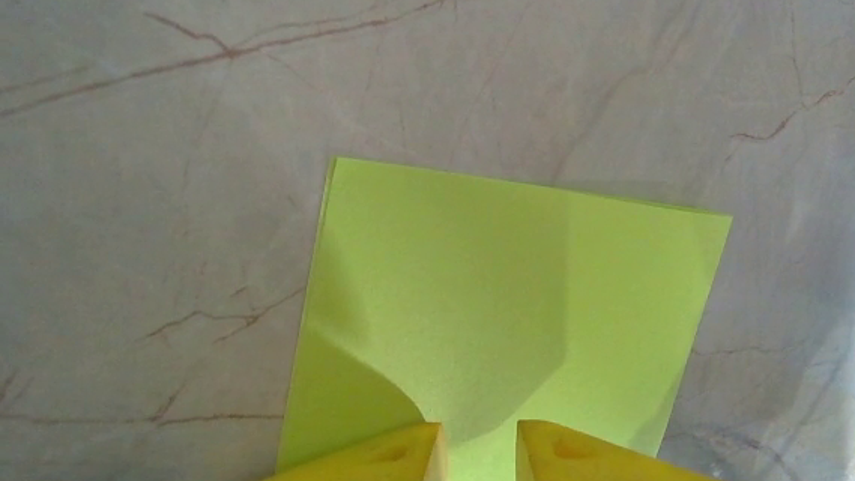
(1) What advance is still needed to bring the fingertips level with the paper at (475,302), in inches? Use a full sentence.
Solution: The remaining forward travel before the fingers are even with the paper at (475,302) is 0.3 inches.
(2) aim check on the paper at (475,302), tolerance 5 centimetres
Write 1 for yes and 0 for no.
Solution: 1
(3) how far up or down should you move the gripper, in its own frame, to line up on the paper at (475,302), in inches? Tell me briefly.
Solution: Shift 0.9 inches up.
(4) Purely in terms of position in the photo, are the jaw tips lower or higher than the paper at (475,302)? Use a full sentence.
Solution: In the photo, the jaw tips appear lower than the paper at (475,302).
